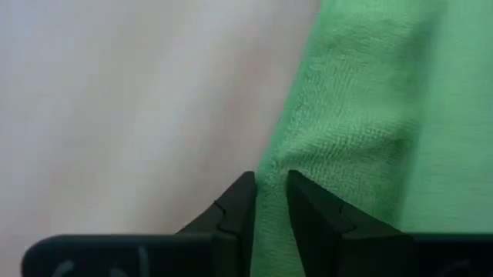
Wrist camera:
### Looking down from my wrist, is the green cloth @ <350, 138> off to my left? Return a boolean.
false

